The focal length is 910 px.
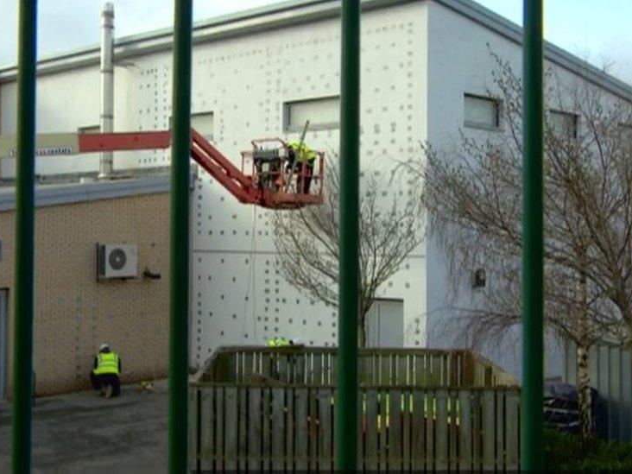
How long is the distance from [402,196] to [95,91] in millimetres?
12705

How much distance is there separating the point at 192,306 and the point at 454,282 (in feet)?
25.5

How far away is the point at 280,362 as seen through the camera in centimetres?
1556

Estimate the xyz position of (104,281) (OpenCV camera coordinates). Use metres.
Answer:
(-5.13, 1.09, 21.95)

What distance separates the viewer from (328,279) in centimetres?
2047

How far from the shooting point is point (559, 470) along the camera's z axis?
464 inches

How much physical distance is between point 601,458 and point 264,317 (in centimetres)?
1215

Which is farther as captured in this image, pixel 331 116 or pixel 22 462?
pixel 331 116

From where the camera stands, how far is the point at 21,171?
3.19 m

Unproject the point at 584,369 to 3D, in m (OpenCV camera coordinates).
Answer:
(3.85, 1.90, 13.24)

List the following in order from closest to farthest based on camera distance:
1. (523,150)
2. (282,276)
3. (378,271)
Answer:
1. (523,150)
2. (378,271)
3. (282,276)

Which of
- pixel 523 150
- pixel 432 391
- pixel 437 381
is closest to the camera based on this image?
pixel 523 150

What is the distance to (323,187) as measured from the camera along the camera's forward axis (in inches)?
827

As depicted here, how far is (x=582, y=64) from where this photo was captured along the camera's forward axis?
682 inches

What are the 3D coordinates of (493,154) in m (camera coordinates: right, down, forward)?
(2.54, -1.17, 13.15)

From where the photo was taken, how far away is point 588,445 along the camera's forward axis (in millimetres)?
13530

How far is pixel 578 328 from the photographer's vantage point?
12.0 m

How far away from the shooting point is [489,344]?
746 inches

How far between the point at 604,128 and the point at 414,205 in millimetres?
7586

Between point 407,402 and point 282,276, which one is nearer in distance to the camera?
point 407,402

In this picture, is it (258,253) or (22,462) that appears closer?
(22,462)

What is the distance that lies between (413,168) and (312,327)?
15.9 feet

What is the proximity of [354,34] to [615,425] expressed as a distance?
1328cm
